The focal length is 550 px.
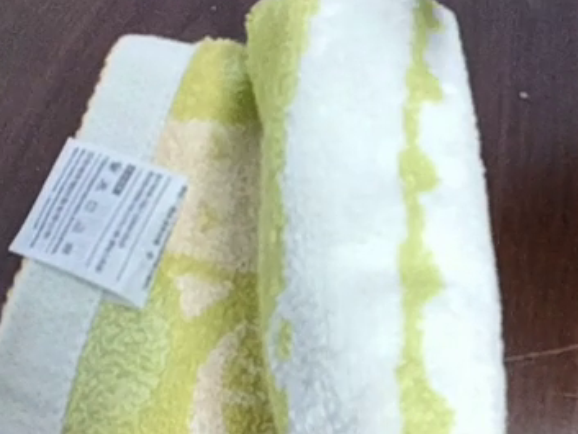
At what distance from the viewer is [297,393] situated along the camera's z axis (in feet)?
0.25

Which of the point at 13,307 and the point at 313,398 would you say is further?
the point at 13,307

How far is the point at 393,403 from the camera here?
69 millimetres

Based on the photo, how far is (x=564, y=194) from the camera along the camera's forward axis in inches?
5.57

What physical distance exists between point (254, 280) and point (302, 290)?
0.03 metres

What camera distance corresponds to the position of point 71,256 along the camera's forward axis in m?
0.11

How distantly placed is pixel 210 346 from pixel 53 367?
32mm

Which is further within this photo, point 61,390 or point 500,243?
point 500,243

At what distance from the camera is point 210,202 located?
0.12m

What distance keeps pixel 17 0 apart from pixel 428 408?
8.70 inches

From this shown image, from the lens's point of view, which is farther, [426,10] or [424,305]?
[426,10]

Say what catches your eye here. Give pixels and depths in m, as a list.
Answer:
- care label [99,217]: 0.113 m
- yellow-green towel [380,289]: 0.078 m

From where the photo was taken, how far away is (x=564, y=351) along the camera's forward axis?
0.12m

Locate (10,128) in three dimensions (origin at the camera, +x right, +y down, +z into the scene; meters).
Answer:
(-0.092, -0.030, 0.166)

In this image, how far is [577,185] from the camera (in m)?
0.14

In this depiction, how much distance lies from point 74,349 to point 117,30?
125 millimetres

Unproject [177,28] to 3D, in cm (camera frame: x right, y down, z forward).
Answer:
(-4.0, -6.5, 18.2)

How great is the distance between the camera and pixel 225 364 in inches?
3.94
